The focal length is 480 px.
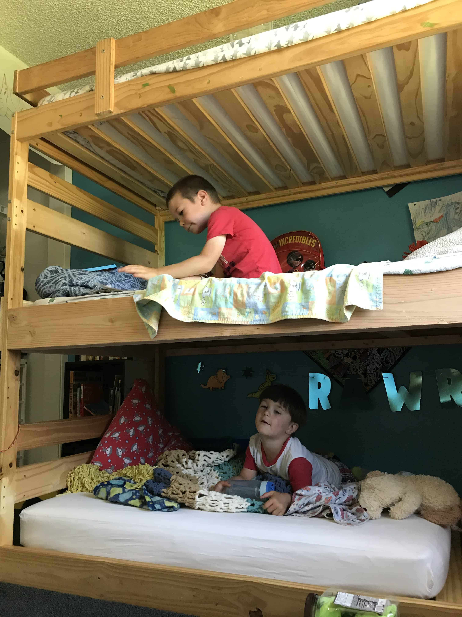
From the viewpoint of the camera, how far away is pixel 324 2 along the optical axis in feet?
3.96

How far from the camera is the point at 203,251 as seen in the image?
1.50 meters

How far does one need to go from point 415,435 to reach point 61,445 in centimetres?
172

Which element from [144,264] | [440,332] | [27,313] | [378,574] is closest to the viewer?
[378,574]

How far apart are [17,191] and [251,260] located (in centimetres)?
79

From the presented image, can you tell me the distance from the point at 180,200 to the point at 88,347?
1.97 feet

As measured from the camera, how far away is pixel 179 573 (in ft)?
3.66

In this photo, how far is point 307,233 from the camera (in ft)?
6.82

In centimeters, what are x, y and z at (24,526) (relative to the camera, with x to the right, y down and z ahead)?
(-59, 62, 136)

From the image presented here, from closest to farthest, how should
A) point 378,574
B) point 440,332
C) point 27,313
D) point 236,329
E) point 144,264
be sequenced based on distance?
1. point 378,574
2. point 236,329
3. point 27,313
4. point 440,332
5. point 144,264

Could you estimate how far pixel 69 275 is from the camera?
1542mm

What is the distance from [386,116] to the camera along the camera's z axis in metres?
1.58

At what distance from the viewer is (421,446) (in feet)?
6.06

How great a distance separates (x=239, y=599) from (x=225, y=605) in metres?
0.04

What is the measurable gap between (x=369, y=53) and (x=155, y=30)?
23.6 inches

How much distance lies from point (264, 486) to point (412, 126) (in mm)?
1275

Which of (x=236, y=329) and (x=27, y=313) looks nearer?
(x=236, y=329)

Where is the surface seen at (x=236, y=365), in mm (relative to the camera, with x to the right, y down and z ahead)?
(26, 261, 2176)

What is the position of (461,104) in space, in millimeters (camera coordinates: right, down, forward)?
(727, -643, 1510)

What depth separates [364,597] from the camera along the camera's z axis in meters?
0.90

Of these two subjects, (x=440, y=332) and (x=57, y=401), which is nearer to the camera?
(x=440, y=332)

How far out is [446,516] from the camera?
1.17 m

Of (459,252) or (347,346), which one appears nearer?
(459,252)
